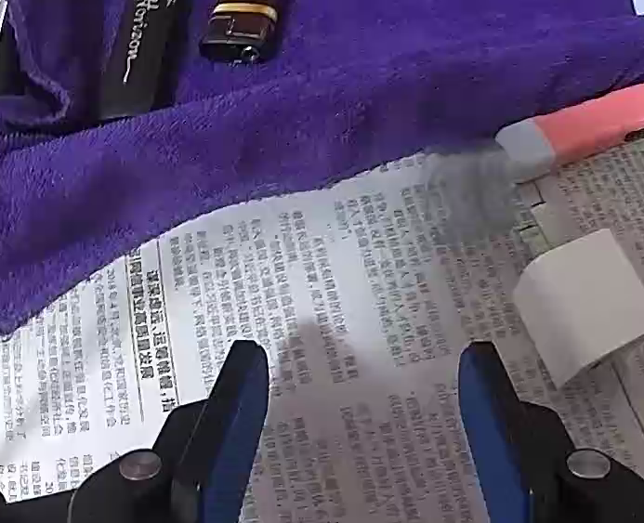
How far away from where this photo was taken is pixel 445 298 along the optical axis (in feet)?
0.49

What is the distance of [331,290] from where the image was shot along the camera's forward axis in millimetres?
153

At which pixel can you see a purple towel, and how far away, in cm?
(419,2), 19.3 cm

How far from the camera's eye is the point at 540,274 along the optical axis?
125 millimetres

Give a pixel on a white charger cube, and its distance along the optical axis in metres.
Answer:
(585, 299), 0.121 metres

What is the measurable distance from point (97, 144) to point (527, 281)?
10.9 cm

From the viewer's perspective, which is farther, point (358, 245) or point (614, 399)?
point (358, 245)

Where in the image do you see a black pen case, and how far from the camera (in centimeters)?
[145, 40], 17.6 centimeters

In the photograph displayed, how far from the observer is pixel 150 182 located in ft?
0.47

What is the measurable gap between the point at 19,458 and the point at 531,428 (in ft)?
0.42

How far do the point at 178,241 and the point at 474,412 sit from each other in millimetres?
96

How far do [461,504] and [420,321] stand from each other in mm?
49

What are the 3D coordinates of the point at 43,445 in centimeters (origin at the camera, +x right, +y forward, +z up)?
(-7.5, 13.5, -5.0)

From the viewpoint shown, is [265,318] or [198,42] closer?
[265,318]

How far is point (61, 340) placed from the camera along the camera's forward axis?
0.487 feet

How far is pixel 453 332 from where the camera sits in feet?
0.48

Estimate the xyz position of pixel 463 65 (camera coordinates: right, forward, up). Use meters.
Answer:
(0.037, 0.139, 0.051)

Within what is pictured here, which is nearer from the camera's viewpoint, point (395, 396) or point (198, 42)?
point (395, 396)

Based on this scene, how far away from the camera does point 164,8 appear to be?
183 mm

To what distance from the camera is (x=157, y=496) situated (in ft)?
0.25
